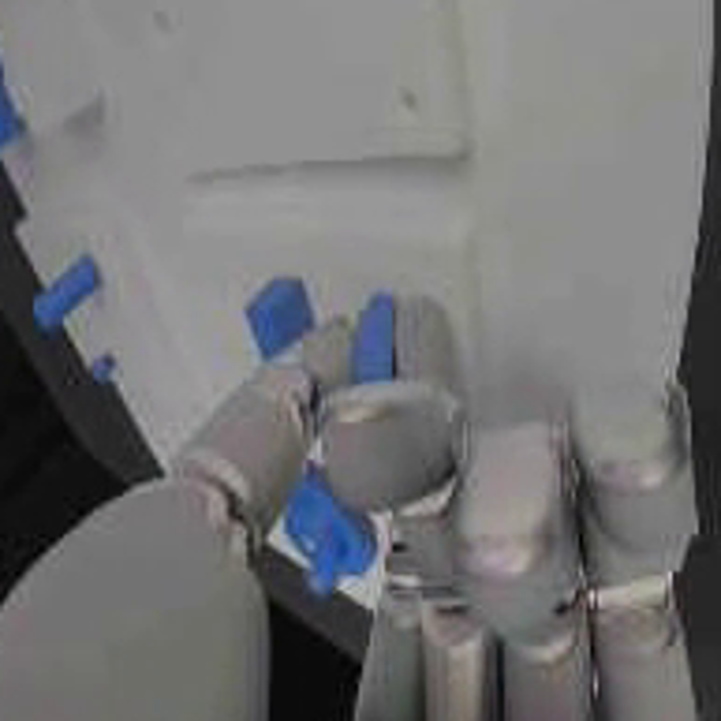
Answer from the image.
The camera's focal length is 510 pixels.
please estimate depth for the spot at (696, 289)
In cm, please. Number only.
10.2
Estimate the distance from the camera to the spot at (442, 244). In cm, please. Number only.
12.4
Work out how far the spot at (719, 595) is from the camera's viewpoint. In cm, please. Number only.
13.7
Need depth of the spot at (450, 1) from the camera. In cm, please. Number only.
9.8
